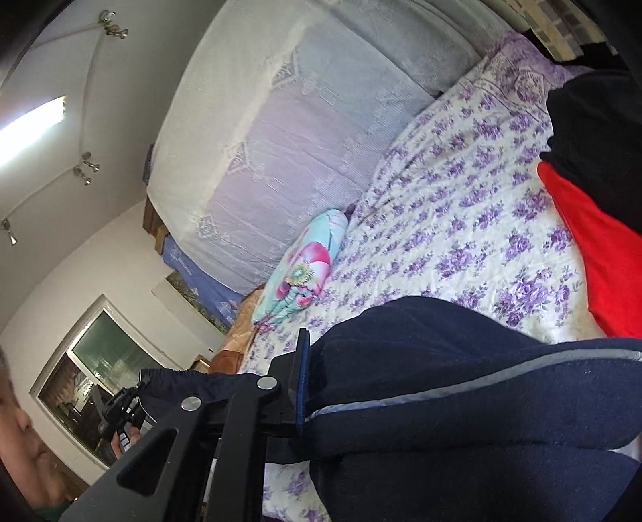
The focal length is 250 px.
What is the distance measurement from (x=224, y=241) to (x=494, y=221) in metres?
1.246

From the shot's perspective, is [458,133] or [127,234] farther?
[127,234]

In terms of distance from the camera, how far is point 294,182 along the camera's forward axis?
0.966 m

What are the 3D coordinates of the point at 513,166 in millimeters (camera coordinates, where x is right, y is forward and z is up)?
(365, 332, 204)

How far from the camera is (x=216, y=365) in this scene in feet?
3.298

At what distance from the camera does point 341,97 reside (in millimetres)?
674

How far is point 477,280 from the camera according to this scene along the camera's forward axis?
0.278 m

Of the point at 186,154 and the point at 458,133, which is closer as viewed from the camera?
the point at 458,133

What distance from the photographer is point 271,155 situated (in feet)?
3.023

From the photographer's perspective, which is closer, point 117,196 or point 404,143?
point 404,143

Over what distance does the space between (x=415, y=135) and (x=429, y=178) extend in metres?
0.170

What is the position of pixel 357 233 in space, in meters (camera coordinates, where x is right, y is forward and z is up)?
(0.122, 0.857, 0.141)

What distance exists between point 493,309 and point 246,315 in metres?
1.096

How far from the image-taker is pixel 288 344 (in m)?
0.665

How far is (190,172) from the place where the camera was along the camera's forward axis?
1.083m

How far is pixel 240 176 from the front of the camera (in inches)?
40.03

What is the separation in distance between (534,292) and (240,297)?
1.594 metres
